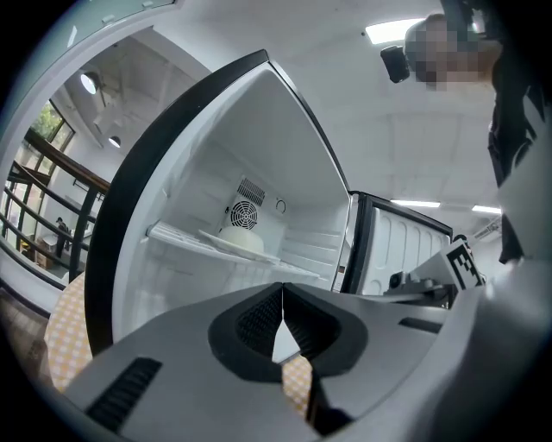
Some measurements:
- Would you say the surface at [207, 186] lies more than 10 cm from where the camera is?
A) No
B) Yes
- B
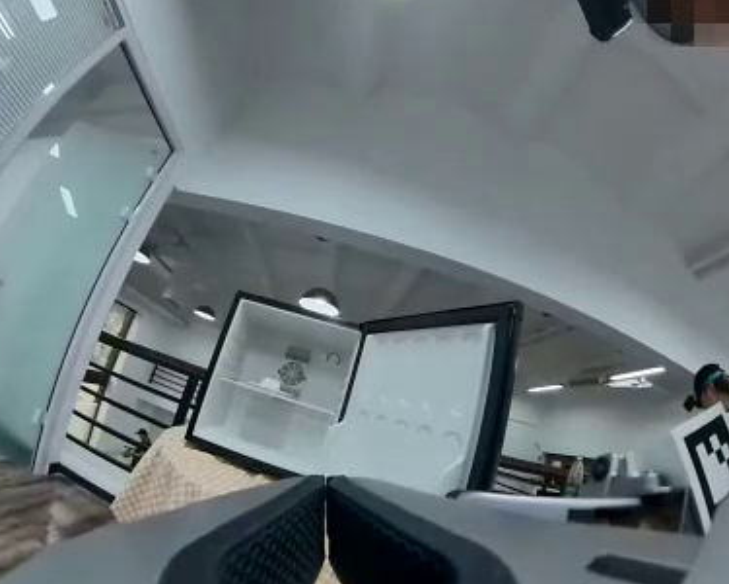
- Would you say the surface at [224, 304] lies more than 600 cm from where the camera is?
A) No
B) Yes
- A
